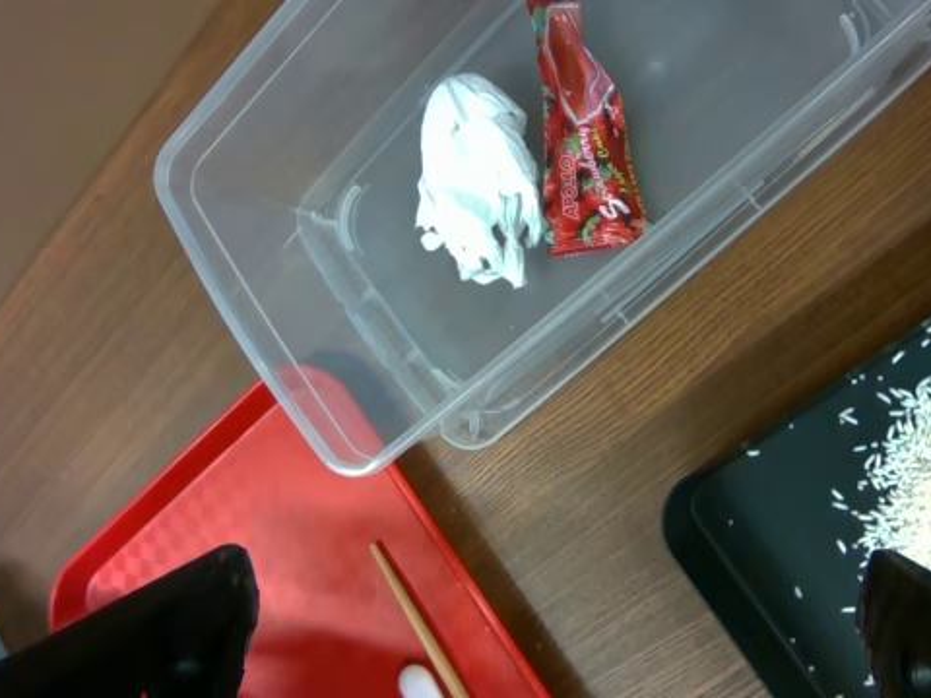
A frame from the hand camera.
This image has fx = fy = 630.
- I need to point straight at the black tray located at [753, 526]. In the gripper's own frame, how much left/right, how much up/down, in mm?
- right by 95 millimeters and down by 135 millimeters
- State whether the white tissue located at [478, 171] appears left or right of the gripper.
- left
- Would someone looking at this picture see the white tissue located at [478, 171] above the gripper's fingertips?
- yes
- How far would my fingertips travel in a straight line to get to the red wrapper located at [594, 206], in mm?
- ~241 millimeters
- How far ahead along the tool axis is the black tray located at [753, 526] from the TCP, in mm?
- ~171 millimeters
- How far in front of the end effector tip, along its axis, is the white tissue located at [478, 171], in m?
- ~0.255 meters
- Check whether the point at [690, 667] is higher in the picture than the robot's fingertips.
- no
